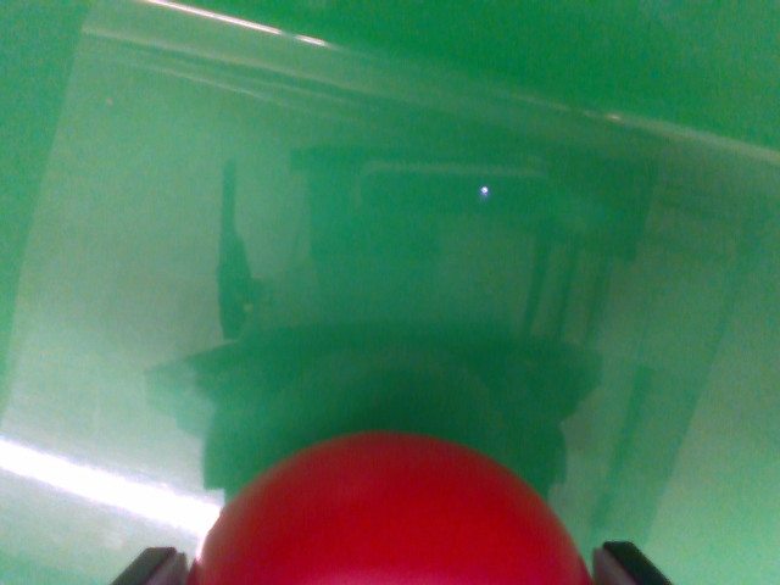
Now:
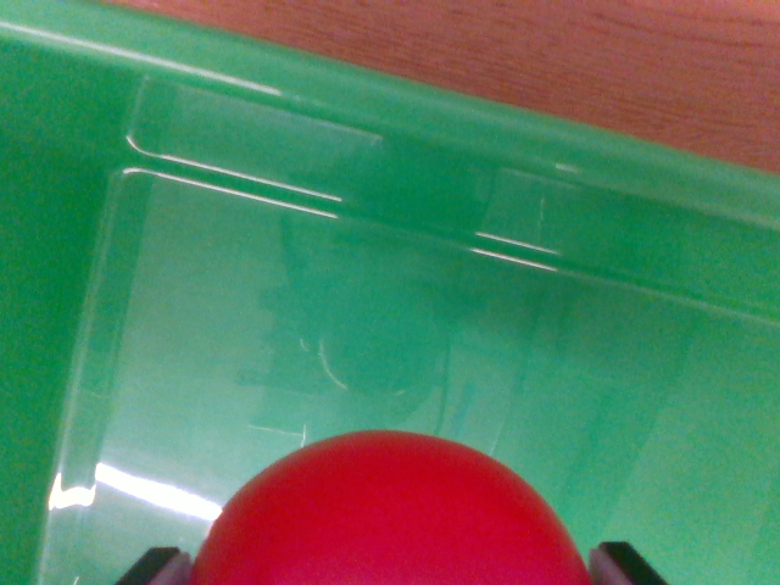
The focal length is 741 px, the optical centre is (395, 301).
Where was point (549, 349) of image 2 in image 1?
[733, 298]
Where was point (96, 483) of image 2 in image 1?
out of view
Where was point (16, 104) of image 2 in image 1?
out of view
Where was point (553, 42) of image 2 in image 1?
out of view
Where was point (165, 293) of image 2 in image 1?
[37, 191]
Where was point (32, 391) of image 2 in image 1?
out of view
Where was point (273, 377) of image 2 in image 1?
[237, 346]
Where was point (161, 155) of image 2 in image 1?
out of view
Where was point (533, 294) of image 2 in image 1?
[708, 197]
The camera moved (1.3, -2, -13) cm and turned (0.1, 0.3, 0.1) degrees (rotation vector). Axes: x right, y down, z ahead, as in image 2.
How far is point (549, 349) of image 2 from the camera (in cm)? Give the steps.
In image 1: (733, 298)
Lens distortion: small
With the camera's turn undone = (733, 298) rotated by (-0.1, -0.3, -0.1) degrees = (728, 299)
Shift in x = 728 - 549 = 179 px
Pixels from centre = 728 - 395 = 333 px
Depth = (focal length * move right - pixels from centre * move ahead) / shift = (741 * 1.3 - 333 * (-13)) / 179 = (963.3 - (-4329)) / 179 = 5292.3 / 179 = 29.6 cm
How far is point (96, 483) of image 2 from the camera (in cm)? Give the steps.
In image 1: out of view, so can't triangulate
Depth ≈ 29.7 cm
